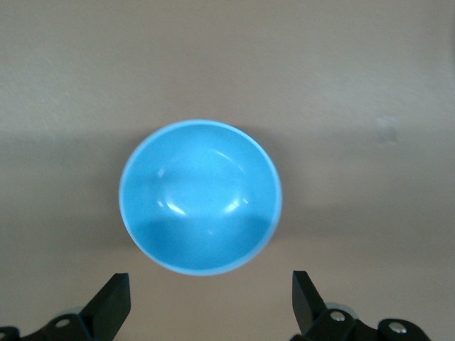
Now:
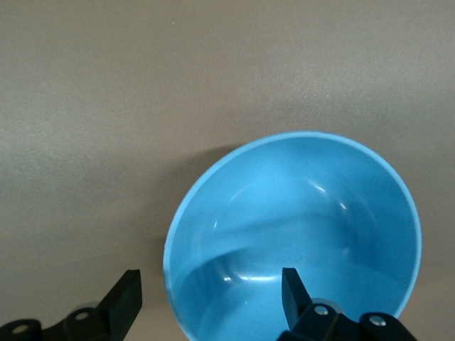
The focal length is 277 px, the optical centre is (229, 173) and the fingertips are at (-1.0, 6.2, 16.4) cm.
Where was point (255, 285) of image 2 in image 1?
[179, 214]
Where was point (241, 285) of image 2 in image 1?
[170, 213]
